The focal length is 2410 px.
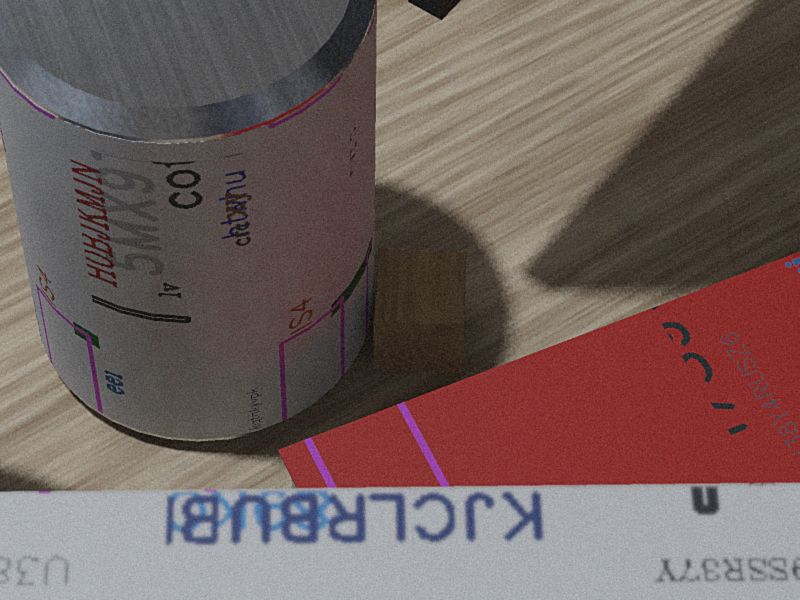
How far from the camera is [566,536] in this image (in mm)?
266

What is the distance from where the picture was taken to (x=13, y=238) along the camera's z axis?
0.545 metres

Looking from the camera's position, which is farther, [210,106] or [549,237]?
[549,237]

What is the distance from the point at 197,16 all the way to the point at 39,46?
29 millimetres

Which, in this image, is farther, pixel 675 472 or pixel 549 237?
pixel 549 237

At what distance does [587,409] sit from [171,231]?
99mm

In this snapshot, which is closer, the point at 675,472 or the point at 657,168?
the point at 675,472

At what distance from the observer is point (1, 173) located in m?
0.556

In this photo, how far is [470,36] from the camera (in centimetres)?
58.2

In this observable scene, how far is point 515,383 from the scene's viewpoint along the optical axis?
497 mm

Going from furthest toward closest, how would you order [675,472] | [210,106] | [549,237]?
1. [549,237]
2. [675,472]
3. [210,106]

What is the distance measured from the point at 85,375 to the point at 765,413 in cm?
14.1

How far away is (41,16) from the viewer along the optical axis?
17.23 inches

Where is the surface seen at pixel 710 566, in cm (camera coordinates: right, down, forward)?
(3.4, 2.9, 26.4)

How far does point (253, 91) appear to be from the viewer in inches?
16.86

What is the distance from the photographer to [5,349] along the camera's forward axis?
528 mm

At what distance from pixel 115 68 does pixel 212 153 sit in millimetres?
23

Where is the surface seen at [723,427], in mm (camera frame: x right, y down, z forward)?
(66, 26, 492)

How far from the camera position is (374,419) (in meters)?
0.492

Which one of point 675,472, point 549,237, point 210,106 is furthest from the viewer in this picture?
point 549,237

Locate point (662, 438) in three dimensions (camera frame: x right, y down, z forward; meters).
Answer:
(0.053, 0.028, 0.490)

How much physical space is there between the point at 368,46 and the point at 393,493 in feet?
0.627
